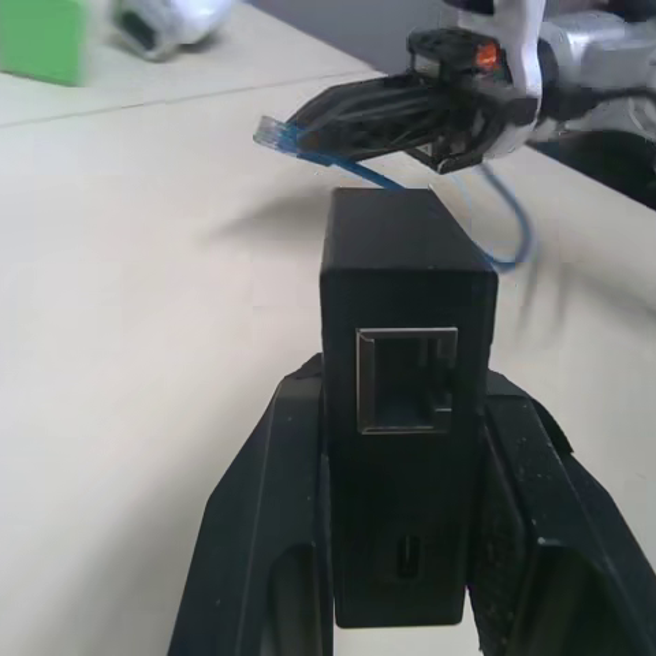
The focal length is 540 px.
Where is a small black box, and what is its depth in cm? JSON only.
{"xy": [407, 343], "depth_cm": 6.6}
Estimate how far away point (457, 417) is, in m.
0.07
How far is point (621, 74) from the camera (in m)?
0.28
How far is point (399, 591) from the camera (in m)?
0.08
